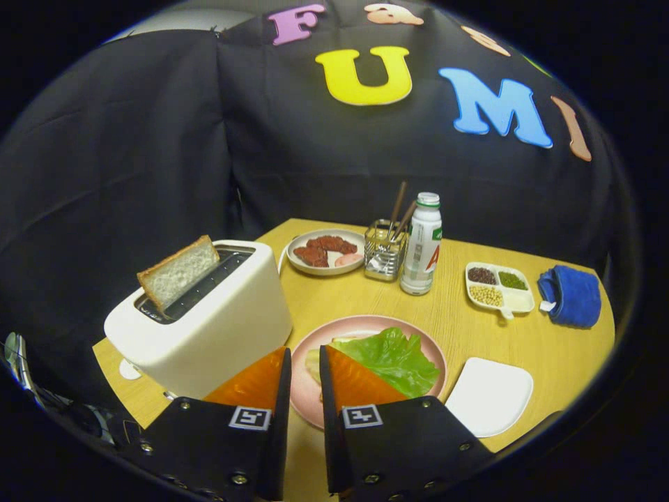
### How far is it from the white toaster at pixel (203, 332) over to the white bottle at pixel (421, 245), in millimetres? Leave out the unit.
346

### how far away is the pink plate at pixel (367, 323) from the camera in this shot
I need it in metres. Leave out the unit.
0.336

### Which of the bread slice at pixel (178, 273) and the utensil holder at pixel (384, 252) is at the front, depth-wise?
bread slice

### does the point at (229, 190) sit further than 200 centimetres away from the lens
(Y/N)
N

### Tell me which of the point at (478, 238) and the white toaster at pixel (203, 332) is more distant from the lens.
point at (478, 238)

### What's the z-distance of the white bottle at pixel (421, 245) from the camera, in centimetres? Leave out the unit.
37.1

